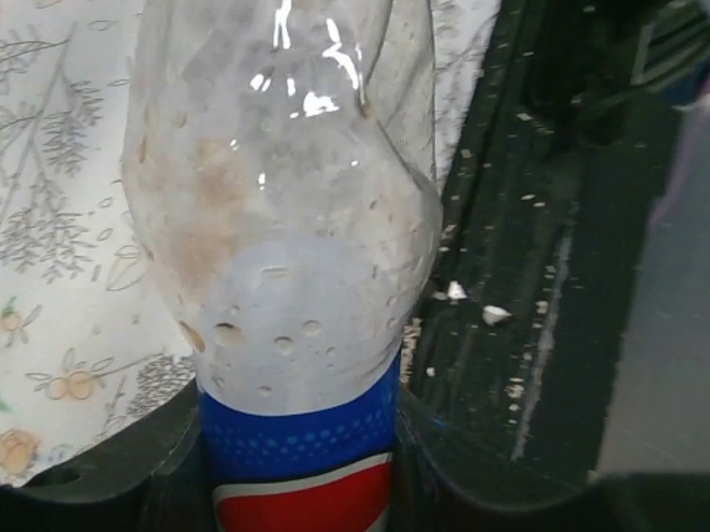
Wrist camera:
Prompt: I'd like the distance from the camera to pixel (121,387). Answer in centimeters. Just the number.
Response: 25.7

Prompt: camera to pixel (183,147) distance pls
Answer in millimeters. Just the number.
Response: 71

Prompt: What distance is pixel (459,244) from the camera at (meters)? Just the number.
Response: 0.336

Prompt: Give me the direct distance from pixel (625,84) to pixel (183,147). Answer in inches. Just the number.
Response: 15.1

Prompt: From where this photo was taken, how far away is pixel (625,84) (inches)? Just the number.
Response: 15.3

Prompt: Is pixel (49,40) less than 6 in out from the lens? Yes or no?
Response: no

